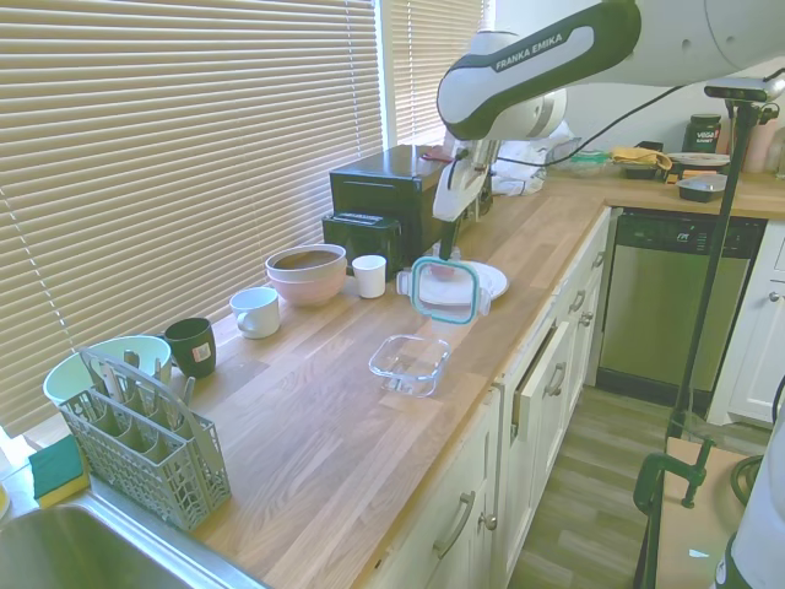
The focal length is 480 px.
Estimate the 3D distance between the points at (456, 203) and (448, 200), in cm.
1.3
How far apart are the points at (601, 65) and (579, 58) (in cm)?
2.2
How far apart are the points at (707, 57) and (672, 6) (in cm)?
5.3
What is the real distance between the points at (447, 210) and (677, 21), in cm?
35.0
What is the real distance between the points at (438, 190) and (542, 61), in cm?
24.0
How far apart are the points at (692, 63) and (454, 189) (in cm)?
32.0
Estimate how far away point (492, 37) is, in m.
0.647
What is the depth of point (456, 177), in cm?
68.8
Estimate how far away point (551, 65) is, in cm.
48.8
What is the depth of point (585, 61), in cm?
46.2
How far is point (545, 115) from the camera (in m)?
0.615
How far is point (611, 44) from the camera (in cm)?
44.3
